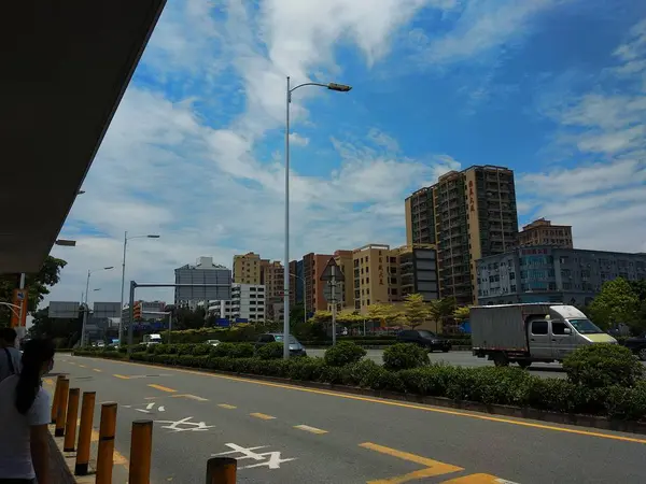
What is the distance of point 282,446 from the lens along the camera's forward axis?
25.1ft

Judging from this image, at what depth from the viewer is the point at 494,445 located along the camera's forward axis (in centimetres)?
730

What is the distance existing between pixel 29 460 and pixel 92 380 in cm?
1947

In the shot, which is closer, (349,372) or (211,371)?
(349,372)

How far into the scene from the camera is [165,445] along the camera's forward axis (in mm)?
7945

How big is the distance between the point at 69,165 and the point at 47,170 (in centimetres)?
52

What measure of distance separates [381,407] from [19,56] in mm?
9117

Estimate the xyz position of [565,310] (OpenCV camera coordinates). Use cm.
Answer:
(883, 249, 1916)

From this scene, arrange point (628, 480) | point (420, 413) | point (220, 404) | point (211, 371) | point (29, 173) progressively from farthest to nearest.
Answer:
point (211, 371) > point (220, 404) > point (420, 413) > point (29, 173) > point (628, 480)

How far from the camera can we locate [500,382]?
1027 centimetres

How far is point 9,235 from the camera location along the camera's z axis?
42.2 feet

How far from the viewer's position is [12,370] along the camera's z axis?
18.3 ft

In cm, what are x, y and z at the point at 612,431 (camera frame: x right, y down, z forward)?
(444, 292, 809)

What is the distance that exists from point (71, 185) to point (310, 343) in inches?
2192

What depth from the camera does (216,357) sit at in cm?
2345

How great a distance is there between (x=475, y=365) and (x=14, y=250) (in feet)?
58.1

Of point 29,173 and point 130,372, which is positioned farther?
point 130,372

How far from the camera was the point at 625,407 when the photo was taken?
816 cm

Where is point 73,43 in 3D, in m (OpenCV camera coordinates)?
(-2.31, -1.84, 4.88)

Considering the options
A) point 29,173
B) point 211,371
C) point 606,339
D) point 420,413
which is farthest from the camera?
point 211,371

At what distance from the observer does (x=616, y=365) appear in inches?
344

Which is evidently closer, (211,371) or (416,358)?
(416,358)

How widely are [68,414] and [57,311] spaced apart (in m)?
47.7
